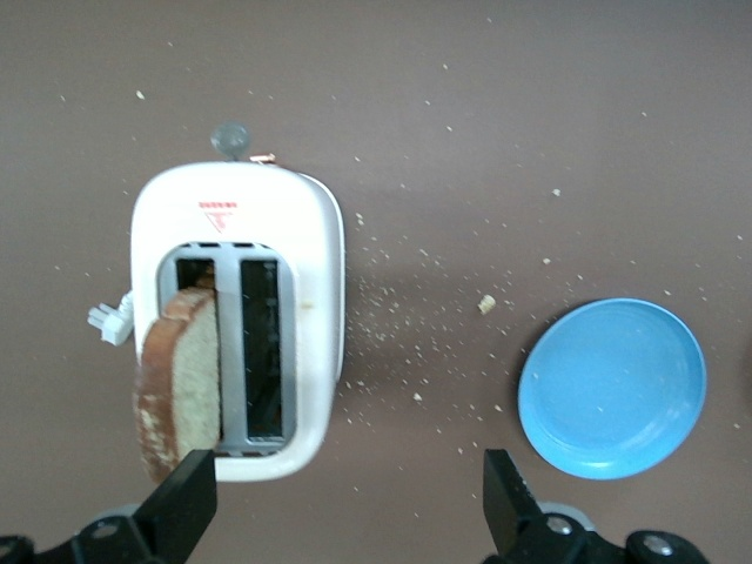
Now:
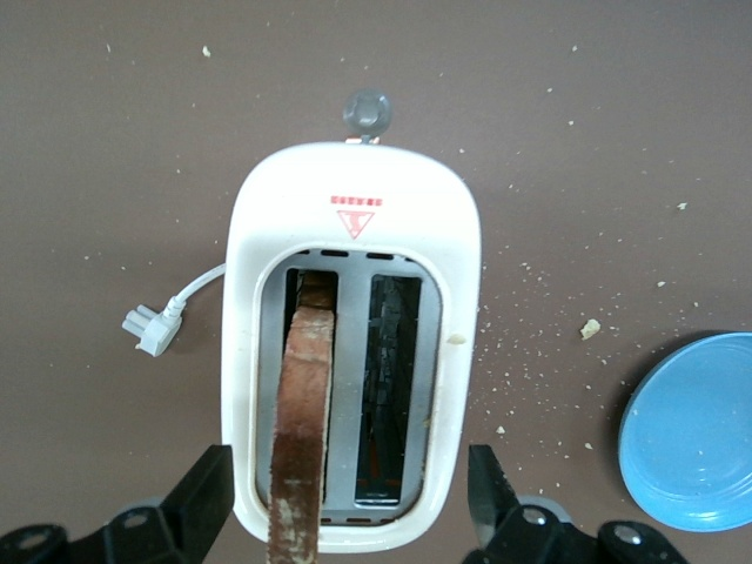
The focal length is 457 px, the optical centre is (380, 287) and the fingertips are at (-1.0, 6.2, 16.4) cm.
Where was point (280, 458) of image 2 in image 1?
[141, 381]
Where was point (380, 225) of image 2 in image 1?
[238, 221]
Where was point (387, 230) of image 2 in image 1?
[243, 225]
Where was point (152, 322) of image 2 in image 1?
[109, 316]
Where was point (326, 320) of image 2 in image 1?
[199, 293]
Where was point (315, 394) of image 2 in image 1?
[168, 339]
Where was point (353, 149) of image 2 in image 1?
[216, 167]
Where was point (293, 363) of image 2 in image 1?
[162, 321]
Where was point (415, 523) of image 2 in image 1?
[295, 454]
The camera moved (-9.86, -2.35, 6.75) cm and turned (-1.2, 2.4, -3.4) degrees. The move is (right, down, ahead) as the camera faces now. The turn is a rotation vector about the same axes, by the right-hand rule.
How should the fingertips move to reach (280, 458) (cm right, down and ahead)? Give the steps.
In image 1: (141, 381)
Lens distortion: small
Corrected for the turn = (141, 381) rotated by (1.2, -2.4, 3.4) degrees = (112, 358)
Parallax in x = 112 - 280 = -168 px
Pixels from centre = 112 - 380 = -268 px
Depth = (focal length * move right - pixels from centre * move ahead) / parallax = (457 * (-9.86) - (-268) * 6.75) / (-168) = (-4506.02 - (-1809)) / (-168) = -2697.02 / (-168) = 16.1 cm
Right of the camera = (x - centre x) * depth / focal length = (280 - 380) * 16.1 / 457 = -3.5 cm
Down from the camera = (y - centre y) * depth / focal length = (458 - 287) * 16.1 / 457 = 6.0 cm
From the fingertips = (right, down, depth) - fingertips = (-3.5, 6.0, 16.1) - (-1.0, 6.2, 16.4) = (-2.5, -0.2, -0.3) cm
Would closing now pinch that exact spot? maybe
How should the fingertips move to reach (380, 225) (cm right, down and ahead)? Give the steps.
In image 1: (238, 221)
Lens distortion: small
Corrected for the turn = (238, 221) rotated by (1.2, -2.4, 3.4) degrees = (221, 201)
Parallax in x = 221 - 380 = -159 px
Pixels from centre = 221 - 380 = -159 px
Depth = (focal length * move right - pixels from centre * move ahead) / parallax = (457 * (-9.86) - (-159) * 6.75) / (-159) = (-4506.02 - (-1073.25)) / (-159) = -3432.77 / (-159) = 21.6 cm
Right of the camera = (x - centre x) * depth / focal length = (380 - 380) * 21.6 / 457 = 0.0 cm
Down from the camera = (y - centre y) * depth / focal length = (225 - 287) * 21.6 / 457 = -2.9 cm
From the fingertips = (right, down, depth) - fingertips = (0.0, -2.9, 21.6) - (-1.0, 6.2, 16.4) = (1.0, -9.1, 5.2) cm
Would closing now pinch that exact spot? no
